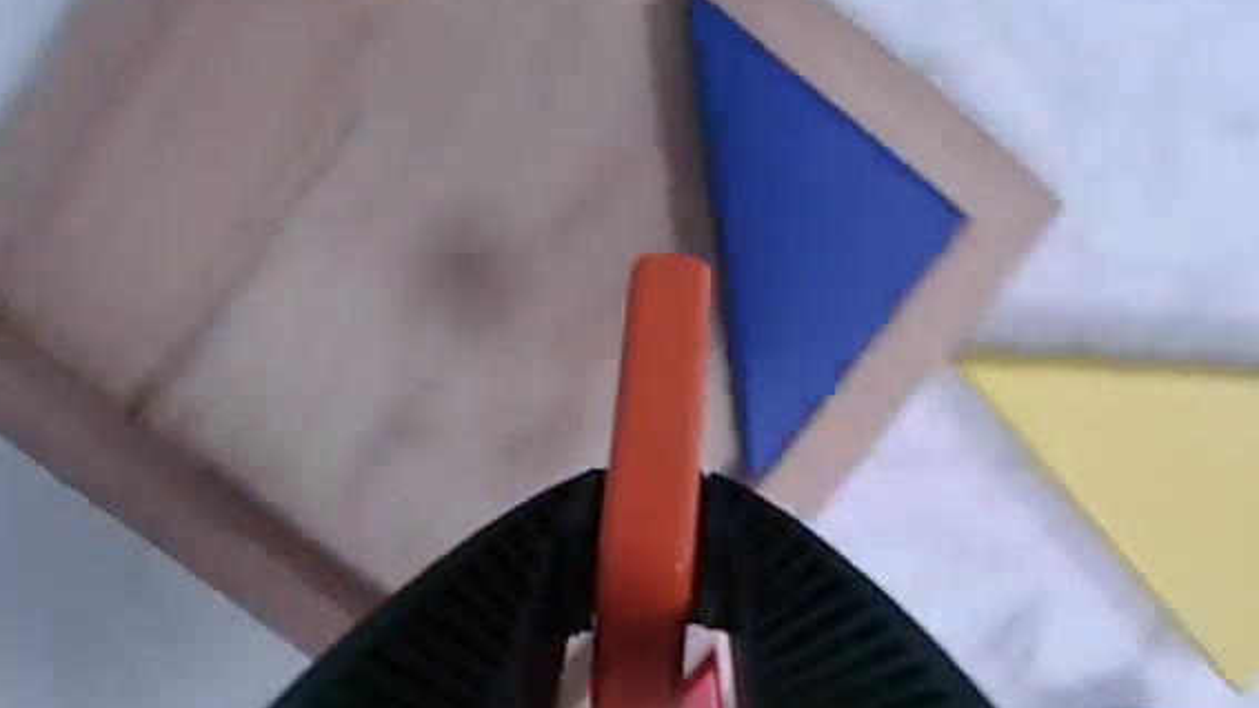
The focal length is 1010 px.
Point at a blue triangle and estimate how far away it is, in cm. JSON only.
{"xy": [804, 238], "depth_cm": 14.6}
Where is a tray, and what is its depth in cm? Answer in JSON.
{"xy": [347, 205], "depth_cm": 14.9}
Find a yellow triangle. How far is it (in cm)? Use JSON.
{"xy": [1189, 496], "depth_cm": 15.5}
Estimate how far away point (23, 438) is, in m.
0.151
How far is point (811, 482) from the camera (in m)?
0.152
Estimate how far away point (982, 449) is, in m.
0.161
